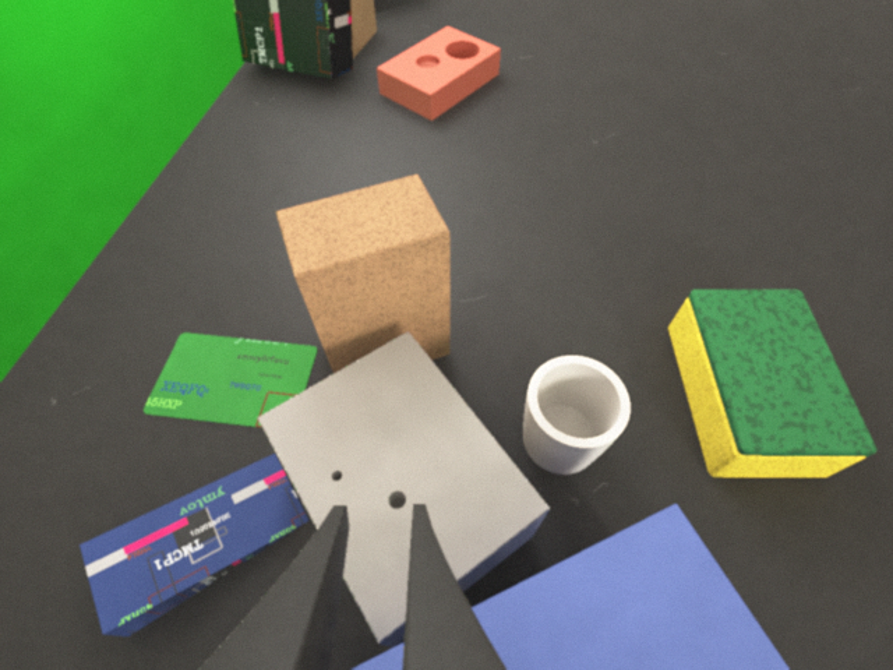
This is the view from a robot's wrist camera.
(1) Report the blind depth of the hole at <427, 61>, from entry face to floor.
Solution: Approx. 0.2in
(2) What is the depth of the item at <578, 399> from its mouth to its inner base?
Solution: Approx. 1.6in
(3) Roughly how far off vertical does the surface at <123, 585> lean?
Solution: Approx. 78 degrees
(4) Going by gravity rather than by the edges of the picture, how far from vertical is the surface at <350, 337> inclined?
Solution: Approx. 0 degrees
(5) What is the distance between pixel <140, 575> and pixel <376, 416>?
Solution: Approx. 4.9in
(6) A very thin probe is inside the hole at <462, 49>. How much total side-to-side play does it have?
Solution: Approx. 1.2in
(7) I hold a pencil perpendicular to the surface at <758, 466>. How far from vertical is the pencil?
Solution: Approx. 90 degrees
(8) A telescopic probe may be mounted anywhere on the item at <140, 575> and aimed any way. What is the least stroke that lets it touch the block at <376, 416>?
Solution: Approx. 0.2in
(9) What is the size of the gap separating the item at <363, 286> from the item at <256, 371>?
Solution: Approx. 0.2in
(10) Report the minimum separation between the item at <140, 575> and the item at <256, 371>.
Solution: Approx. 0.5in
